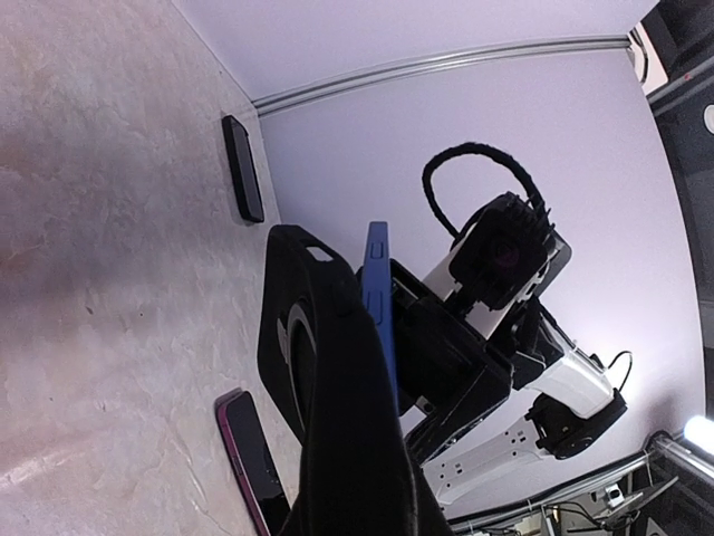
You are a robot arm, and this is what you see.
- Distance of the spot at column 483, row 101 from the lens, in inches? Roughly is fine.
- 31 inches.
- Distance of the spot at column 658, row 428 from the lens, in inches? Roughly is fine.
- 30 inches.
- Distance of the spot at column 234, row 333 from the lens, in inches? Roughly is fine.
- 15 inches.
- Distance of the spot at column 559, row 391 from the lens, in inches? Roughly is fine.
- 15 inches.
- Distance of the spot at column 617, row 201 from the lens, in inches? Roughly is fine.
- 30 inches.
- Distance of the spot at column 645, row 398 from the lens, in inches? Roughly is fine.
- 30 inches.
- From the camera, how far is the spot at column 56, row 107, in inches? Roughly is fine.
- 7 inches.
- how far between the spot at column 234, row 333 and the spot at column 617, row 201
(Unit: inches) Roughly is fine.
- 33 inches.
